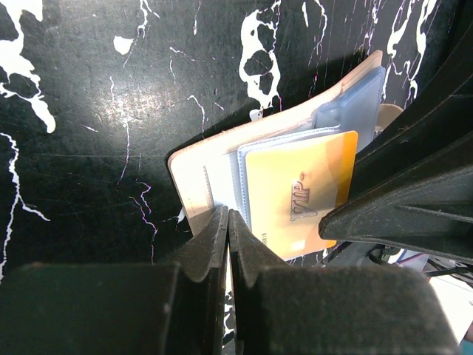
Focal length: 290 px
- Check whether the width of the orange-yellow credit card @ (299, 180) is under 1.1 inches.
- No
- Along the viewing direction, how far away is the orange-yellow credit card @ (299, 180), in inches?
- Around 5.7 inches
